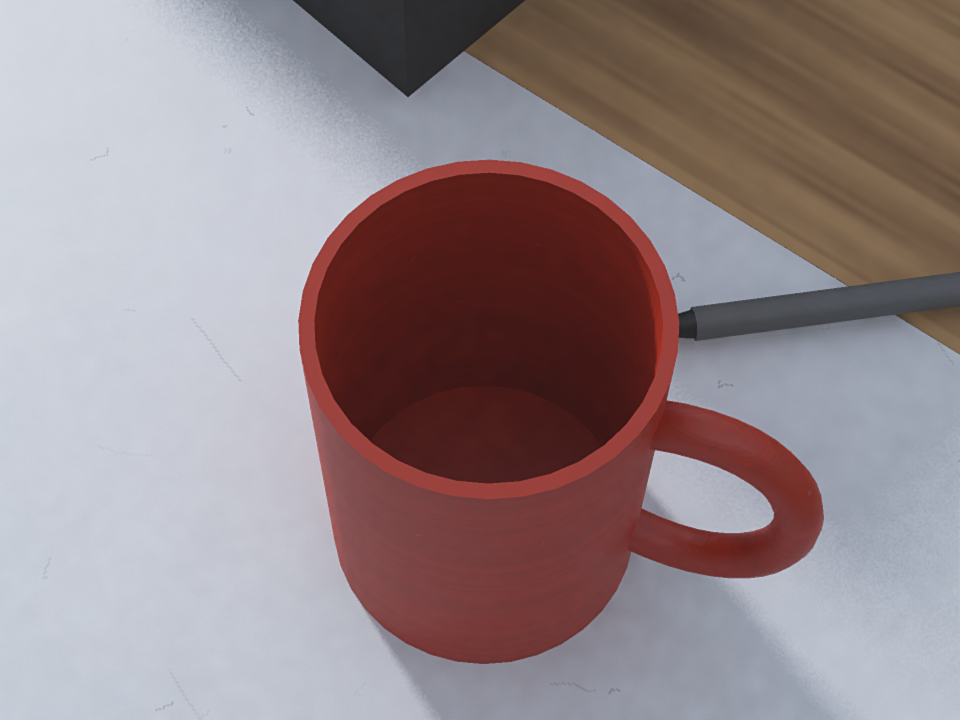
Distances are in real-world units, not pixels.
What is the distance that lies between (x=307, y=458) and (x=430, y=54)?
0.373 ft

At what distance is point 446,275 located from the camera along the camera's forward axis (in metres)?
0.39

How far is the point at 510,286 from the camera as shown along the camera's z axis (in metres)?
0.40

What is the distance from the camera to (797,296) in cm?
45.3

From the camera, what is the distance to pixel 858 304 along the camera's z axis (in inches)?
17.81

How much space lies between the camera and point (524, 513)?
0.34 meters

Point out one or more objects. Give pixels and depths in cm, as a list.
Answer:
- mug [512, 384]: 44.4 cm

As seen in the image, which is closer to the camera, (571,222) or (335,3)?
(571,222)

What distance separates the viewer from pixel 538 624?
40.1 centimetres

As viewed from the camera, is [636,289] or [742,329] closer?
[636,289]

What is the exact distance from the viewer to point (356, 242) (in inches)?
14.12

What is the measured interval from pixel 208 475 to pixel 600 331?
106 millimetres

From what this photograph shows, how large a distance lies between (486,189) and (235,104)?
14.2 cm

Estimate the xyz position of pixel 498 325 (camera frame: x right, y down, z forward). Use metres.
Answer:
(0.004, -0.008, 0.418)

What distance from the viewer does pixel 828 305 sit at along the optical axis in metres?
0.45

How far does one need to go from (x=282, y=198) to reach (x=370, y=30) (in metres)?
0.05

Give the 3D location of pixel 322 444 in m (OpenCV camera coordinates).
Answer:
(-0.031, 0.016, 0.359)

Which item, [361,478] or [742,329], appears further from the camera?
[742,329]
